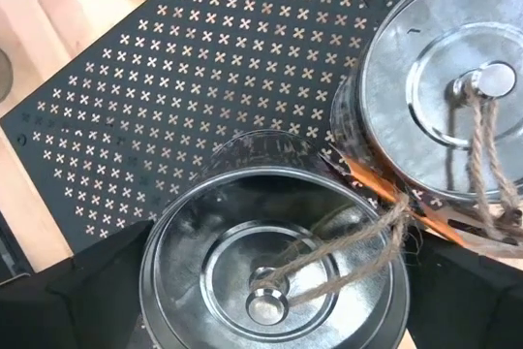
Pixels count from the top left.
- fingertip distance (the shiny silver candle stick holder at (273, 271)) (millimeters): 28
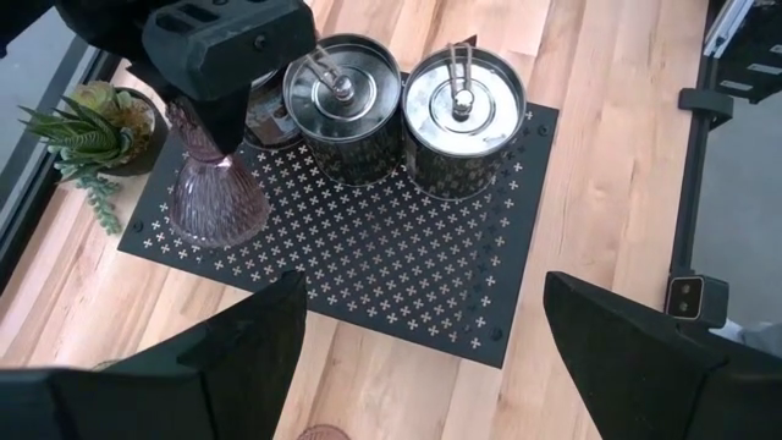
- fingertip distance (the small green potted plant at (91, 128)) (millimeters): 437
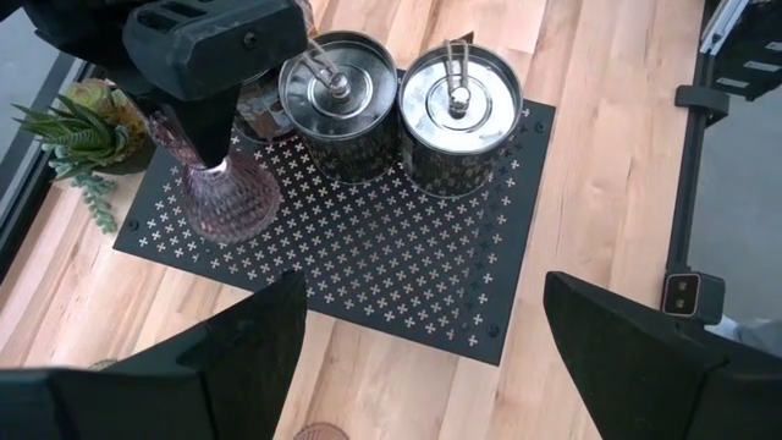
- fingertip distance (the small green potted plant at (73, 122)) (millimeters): 439
